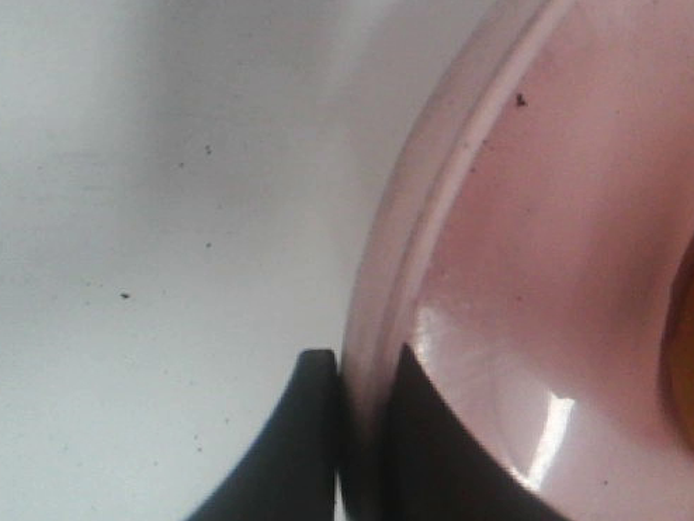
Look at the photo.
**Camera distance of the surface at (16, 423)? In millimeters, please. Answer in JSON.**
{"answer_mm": 172}

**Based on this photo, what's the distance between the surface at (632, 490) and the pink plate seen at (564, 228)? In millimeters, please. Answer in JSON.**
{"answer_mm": 63}

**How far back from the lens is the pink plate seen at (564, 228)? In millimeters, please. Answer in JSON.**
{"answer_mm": 135}

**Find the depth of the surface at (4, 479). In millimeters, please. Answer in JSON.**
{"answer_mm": 177}

